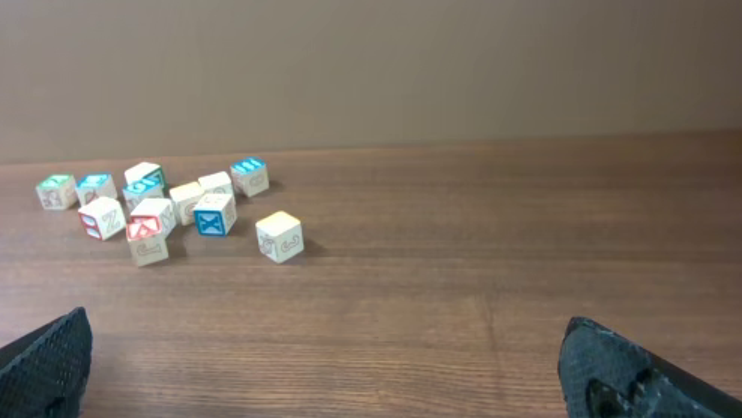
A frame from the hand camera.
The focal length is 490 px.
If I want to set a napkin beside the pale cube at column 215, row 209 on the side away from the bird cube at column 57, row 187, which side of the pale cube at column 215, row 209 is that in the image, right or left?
right
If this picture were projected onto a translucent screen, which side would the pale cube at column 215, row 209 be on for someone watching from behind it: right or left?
right
